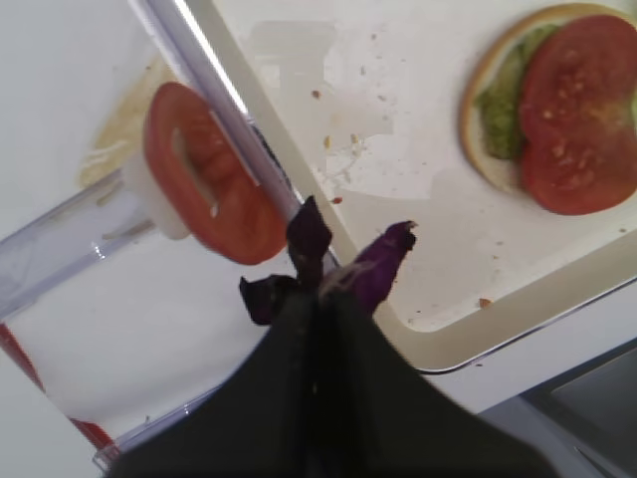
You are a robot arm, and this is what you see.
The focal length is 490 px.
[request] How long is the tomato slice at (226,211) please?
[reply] about 0.084m
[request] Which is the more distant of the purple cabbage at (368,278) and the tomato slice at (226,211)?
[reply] the tomato slice
